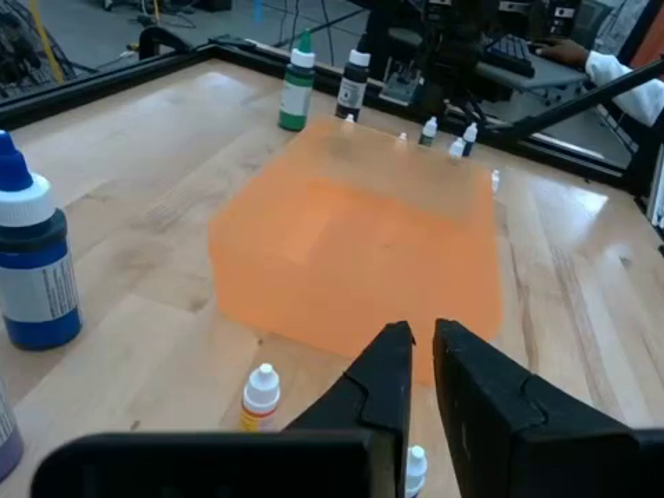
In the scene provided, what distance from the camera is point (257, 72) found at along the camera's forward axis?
0.75m

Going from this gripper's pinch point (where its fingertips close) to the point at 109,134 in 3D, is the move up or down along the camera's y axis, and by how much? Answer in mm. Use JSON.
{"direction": "up", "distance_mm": 135}

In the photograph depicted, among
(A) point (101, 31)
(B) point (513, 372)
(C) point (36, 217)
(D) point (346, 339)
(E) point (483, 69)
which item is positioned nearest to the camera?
(B) point (513, 372)

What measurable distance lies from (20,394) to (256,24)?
3.97m

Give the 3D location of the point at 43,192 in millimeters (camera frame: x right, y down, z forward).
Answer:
(-133, -26, 220)

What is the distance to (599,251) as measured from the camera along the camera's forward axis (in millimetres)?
504

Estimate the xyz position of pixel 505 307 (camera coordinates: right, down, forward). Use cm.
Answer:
(15.2, 5.2, 37.9)

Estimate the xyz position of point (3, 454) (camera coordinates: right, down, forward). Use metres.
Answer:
(-0.140, 0.088, 0.205)

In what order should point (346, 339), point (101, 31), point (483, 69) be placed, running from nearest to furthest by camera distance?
point (346, 339) < point (483, 69) < point (101, 31)

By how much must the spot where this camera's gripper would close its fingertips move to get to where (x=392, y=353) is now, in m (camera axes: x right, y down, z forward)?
(-0.010, -0.001, -0.024)

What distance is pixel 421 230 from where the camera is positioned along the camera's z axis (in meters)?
0.46

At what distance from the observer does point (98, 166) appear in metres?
0.42

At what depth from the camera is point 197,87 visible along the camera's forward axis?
63.4 cm

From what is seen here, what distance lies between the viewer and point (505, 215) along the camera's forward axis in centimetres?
52.9

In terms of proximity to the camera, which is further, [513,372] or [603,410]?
[603,410]

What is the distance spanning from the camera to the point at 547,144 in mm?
729

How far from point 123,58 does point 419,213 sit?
322.9cm

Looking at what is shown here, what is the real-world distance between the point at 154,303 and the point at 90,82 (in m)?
0.35

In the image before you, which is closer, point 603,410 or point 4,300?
point 4,300

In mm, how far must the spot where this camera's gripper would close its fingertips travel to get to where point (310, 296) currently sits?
170

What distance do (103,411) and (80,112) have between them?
0.38m

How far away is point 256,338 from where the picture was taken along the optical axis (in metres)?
0.30

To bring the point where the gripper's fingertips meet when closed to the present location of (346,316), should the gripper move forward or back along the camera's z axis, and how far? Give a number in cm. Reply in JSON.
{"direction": "forward", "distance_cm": 16.8}

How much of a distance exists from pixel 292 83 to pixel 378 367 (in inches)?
20.67

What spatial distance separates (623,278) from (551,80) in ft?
2.31

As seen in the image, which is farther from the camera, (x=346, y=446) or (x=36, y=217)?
(x=36, y=217)

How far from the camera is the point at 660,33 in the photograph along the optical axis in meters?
3.49
